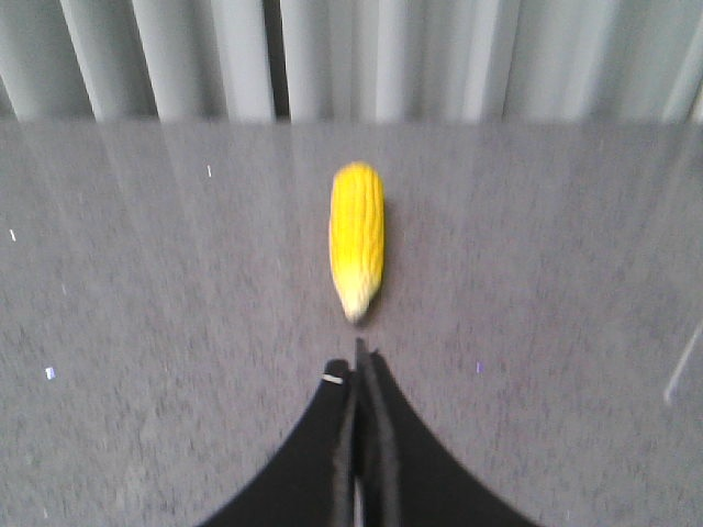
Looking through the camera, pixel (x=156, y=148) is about 0.64 m away.
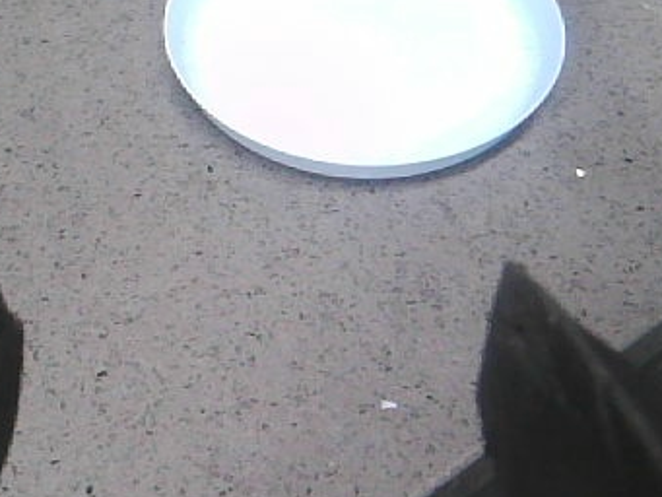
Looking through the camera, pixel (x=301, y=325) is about 0.35 m away.
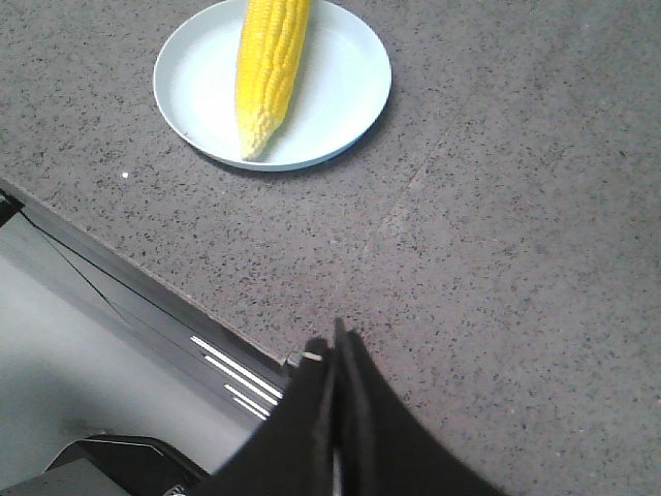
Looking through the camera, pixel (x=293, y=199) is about 0.37 m away.
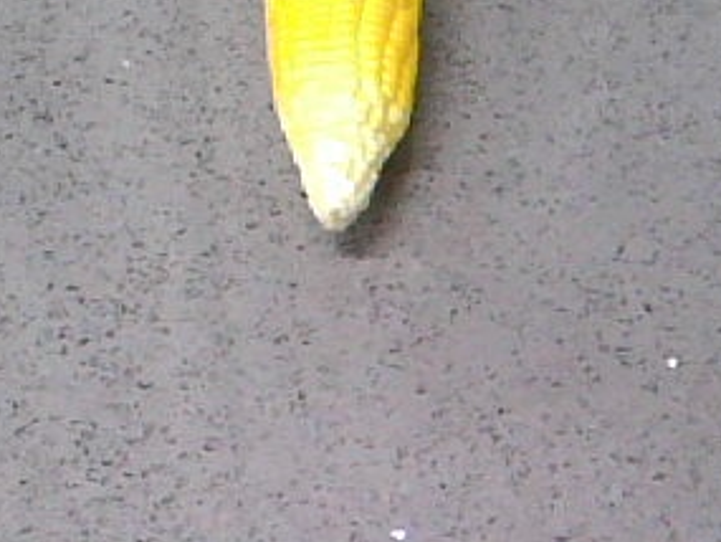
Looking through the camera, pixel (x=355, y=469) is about 0.30 m away.
